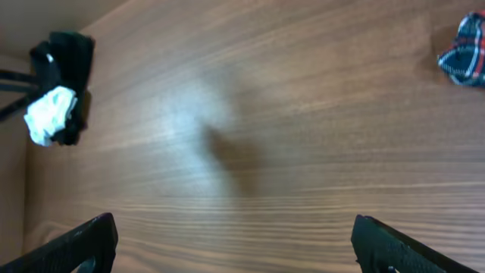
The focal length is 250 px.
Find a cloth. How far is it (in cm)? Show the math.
Position in the image: (46, 117)
Endpoints: (36, 101), (65, 126)
Span in pixels = √((65 - 36)² + (126 - 101)²) = 38 px
Actual span ≈ 10.3 cm
Depth = focal length · actual span / span in pixels = 250 · 10.3 / 38 = 67.8 cm
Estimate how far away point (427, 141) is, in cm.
30.6
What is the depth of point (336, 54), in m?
0.37
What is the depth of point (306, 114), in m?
0.38
